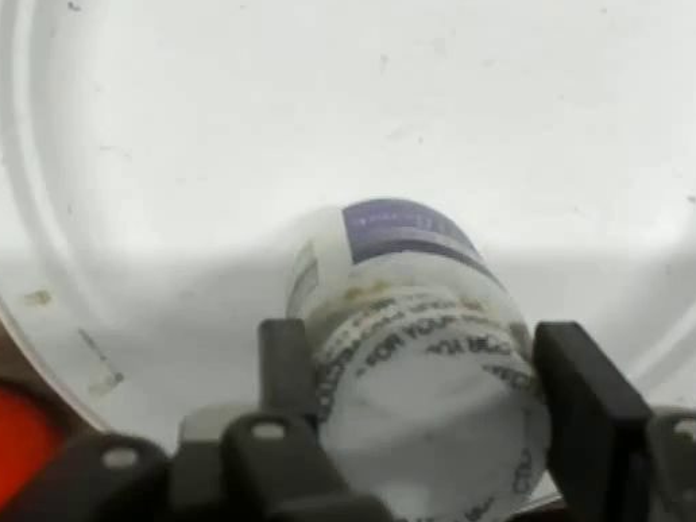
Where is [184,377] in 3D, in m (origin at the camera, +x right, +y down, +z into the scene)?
(-0.040, 0.028, 0.238)

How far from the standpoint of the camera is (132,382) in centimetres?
23.0

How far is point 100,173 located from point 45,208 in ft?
0.057

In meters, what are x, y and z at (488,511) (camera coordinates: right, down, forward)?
(0.023, 0.041, 0.166)

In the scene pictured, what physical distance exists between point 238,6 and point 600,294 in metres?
0.118

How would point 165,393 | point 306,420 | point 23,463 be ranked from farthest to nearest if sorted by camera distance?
point 165,393 → point 23,463 → point 306,420

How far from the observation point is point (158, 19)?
22.6 cm

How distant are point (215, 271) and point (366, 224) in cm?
5.7

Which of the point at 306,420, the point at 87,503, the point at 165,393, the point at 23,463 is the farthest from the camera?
the point at 165,393

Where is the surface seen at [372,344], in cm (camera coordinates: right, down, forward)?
(0.4, 1.3, 15.5)

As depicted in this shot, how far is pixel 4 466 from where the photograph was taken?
210 mm

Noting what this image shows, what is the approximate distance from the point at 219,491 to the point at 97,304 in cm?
11.8

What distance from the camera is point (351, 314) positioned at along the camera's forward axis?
0.165 meters

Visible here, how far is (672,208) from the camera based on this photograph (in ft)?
0.858

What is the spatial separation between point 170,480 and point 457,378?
5.5cm

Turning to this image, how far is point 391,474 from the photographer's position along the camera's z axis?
161 millimetres

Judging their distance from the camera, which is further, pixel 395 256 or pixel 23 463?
pixel 23 463

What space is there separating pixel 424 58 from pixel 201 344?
8.8 centimetres

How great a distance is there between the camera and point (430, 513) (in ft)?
0.540

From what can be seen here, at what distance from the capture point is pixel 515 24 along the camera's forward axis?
24.2 centimetres

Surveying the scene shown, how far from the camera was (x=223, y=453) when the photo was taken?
0.123 m

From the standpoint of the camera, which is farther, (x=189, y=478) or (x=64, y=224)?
(x=64, y=224)

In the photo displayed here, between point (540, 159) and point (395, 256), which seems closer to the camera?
point (395, 256)
